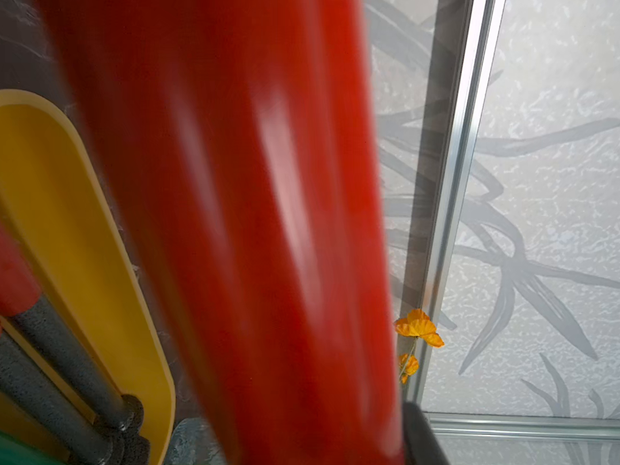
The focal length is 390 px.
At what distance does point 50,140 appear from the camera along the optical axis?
0.27 m

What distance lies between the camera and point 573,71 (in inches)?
15.29

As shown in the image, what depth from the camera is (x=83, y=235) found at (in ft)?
1.05

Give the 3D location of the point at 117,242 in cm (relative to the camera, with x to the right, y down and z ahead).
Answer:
(-15.2, 0.6, 32.5)

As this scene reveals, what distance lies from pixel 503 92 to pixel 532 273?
0.29m

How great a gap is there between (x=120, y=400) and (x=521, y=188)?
20.04 inches

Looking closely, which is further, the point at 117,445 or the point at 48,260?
the point at 117,445

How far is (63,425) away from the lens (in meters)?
0.32

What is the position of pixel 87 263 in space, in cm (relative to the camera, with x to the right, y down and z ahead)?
(-18.1, 2.2, 33.6)

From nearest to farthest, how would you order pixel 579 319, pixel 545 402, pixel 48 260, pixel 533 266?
pixel 48 260 → pixel 533 266 → pixel 579 319 → pixel 545 402

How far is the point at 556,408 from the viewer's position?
792 millimetres

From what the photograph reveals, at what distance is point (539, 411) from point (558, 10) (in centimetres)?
75.7

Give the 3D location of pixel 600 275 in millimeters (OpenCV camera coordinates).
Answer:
(445, 62, 562)

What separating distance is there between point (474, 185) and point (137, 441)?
18.25 inches

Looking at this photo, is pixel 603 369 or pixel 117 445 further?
pixel 603 369

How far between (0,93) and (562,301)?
2.352 ft

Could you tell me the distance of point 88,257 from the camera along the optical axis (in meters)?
0.33

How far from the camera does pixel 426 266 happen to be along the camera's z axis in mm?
545

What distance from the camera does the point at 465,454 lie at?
798 millimetres

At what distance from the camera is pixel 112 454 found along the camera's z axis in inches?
15.50

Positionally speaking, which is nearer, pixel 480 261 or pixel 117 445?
pixel 117 445

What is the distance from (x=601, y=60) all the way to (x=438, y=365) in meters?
0.55

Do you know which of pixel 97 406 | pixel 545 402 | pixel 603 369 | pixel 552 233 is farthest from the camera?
pixel 545 402
